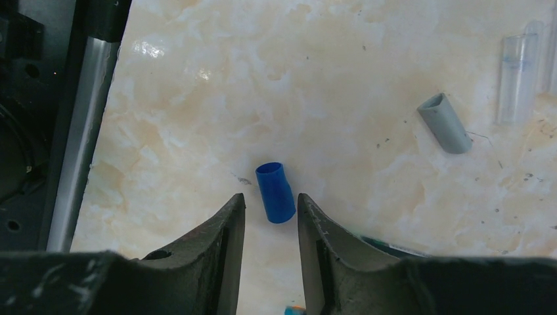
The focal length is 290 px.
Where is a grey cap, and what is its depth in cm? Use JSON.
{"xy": [445, 124], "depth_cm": 13.4}
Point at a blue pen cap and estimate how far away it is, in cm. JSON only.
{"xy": [274, 191], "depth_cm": 15.2}
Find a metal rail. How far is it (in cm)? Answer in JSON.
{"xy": [75, 151], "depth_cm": 16.0}
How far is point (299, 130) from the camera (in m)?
0.150
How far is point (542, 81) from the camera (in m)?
0.132
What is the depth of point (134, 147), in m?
0.159
